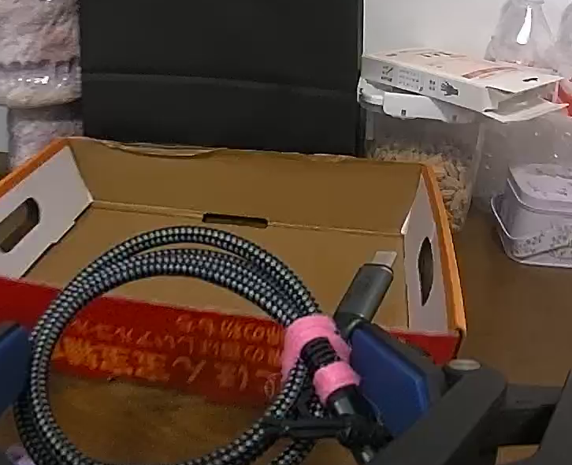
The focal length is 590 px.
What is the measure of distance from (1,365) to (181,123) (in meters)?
0.405

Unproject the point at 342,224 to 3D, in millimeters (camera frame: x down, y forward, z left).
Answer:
(-7, 505, -49)

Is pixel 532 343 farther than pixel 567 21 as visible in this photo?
No

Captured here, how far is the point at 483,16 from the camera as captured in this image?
20.21 inches

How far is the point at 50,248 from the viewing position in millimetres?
461

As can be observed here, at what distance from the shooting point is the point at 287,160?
48.3cm

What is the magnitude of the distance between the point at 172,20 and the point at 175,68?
1.68 inches

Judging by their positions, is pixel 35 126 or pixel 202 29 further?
pixel 35 126

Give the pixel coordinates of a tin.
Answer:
(564, 213)

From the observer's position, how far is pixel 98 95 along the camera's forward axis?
1.657 ft

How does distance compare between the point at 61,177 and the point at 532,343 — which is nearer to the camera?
the point at 532,343

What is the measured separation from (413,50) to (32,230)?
14.58 inches

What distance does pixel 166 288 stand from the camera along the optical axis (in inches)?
16.55

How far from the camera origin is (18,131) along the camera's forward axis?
0.543 metres

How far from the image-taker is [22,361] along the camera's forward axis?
0.127 metres

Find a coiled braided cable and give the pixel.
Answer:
(174, 362)

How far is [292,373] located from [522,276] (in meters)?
0.372

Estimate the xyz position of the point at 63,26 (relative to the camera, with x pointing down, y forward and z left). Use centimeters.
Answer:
(-19.0, 49.0, 20.2)

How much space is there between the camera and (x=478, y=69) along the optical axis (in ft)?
1.439
